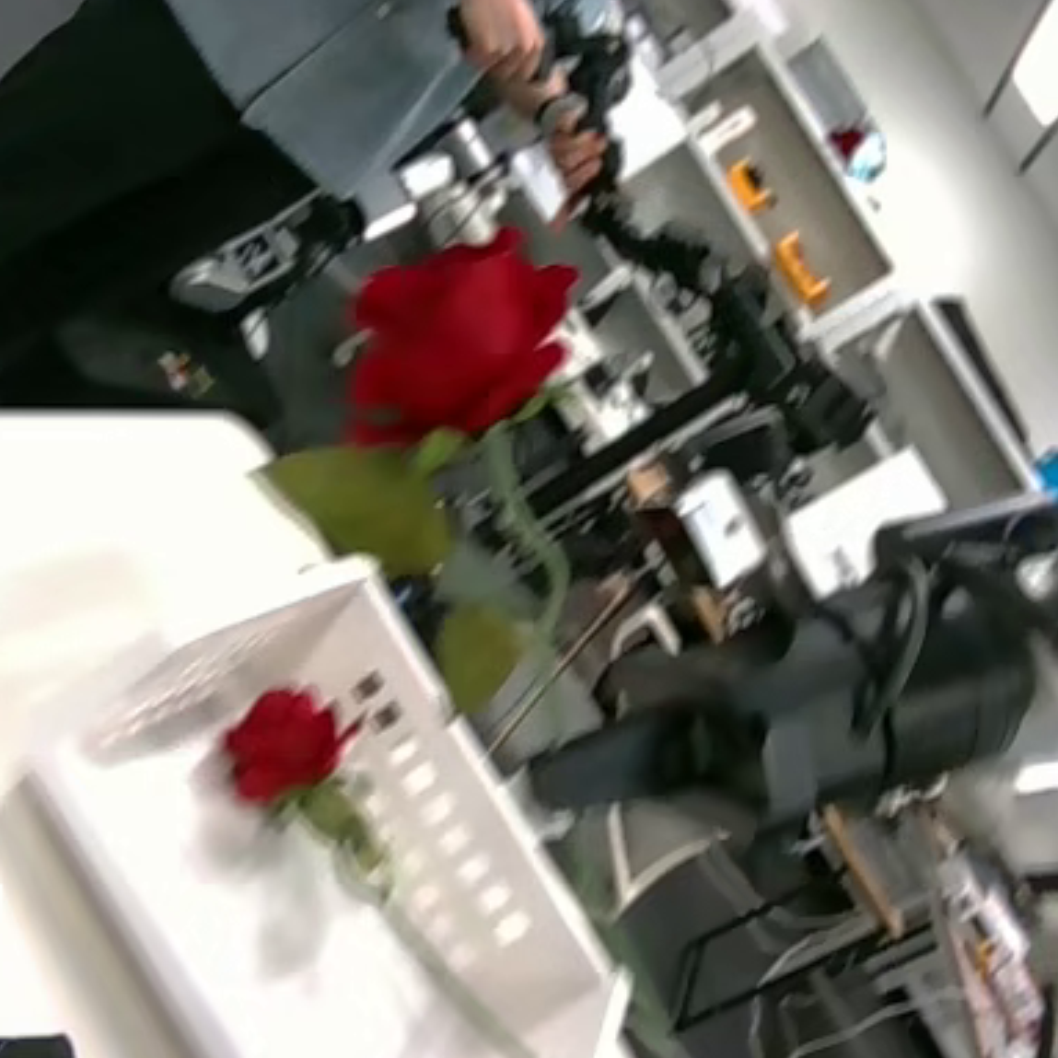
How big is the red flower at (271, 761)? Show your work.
Physical span ≈ 7.5 cm
Edge pixels: (239, 797), (323, 705)
Span in the image = sqrt((323 - 239)^2 + (797 - 705)^2) = 125 px
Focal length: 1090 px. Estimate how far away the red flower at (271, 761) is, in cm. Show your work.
Distance from the camera = focal length * physical span / span in the image = 1090 * 7.5 / 125 = 65.4 cm
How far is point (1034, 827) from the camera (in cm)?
46.0
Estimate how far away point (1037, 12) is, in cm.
442.0
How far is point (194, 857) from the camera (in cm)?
62.0
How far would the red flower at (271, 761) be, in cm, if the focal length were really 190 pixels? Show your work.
Distance from the camera = focal length * physical span / span in the image = 190 * 7.5 / 125 = 11.4 cm
